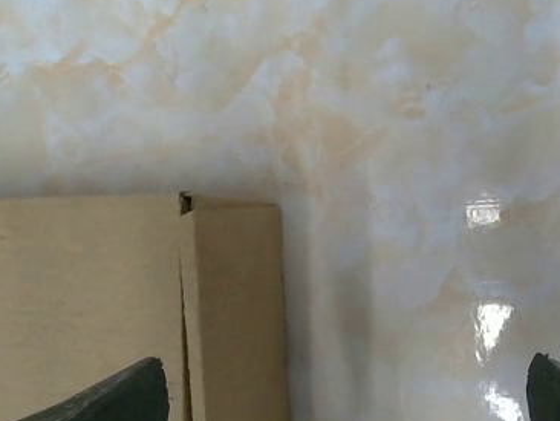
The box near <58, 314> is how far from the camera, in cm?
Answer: 19.3 centimeters
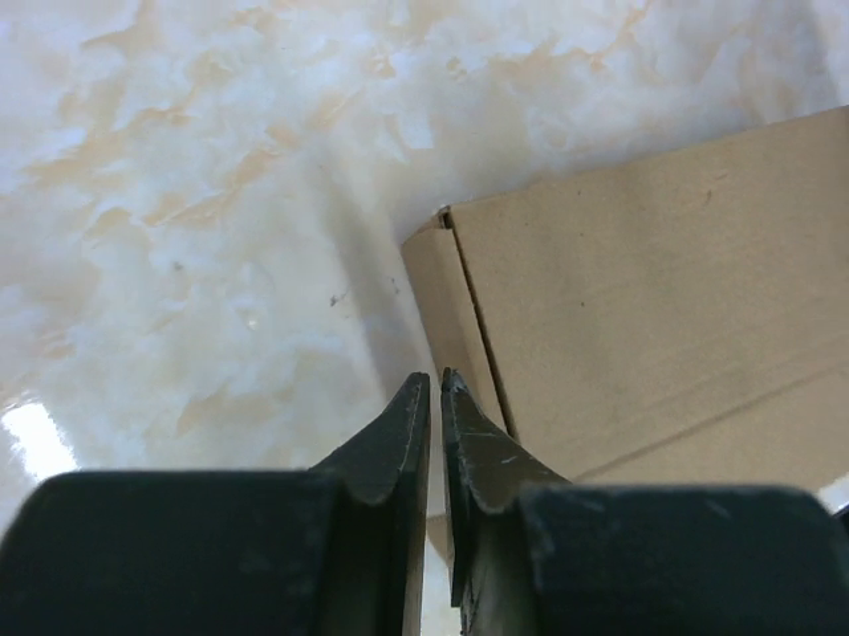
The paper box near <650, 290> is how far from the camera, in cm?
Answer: 16.5 centimeters
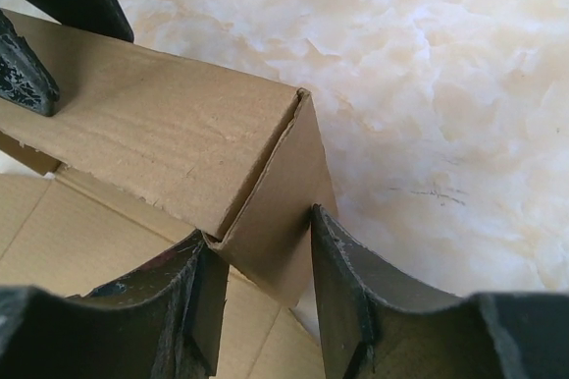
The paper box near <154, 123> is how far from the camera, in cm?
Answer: 12.0 centimeters
